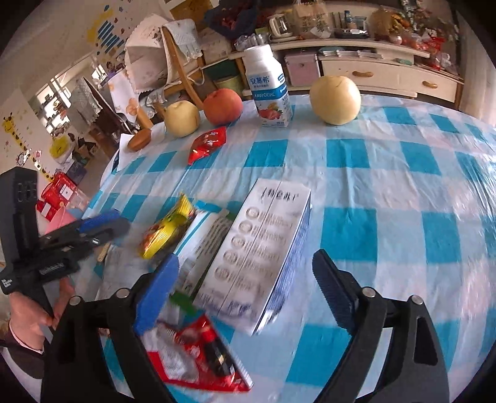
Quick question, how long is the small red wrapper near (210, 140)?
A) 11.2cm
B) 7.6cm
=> B
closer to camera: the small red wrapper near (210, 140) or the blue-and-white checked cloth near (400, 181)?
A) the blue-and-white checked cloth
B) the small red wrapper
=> A
